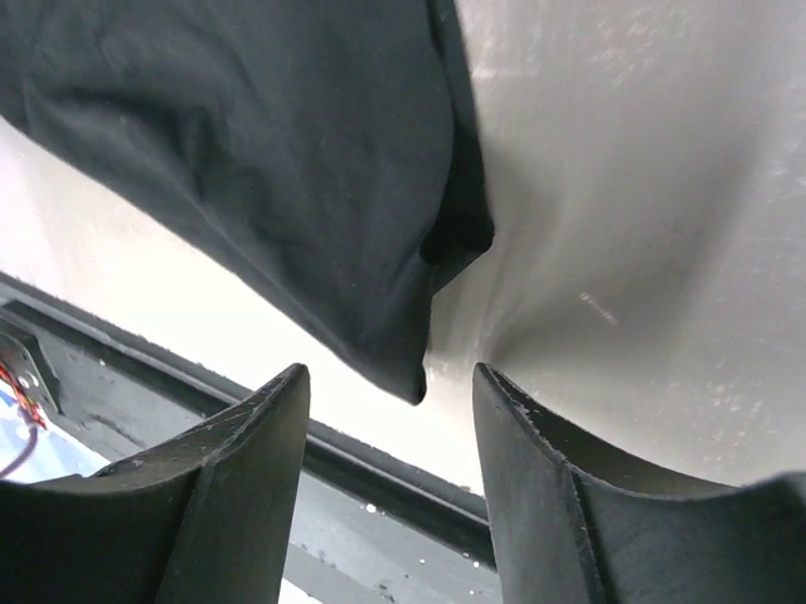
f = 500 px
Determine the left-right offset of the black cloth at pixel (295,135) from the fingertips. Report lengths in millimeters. 27 left
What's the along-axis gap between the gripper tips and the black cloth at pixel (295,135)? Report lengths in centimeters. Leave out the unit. 4.8
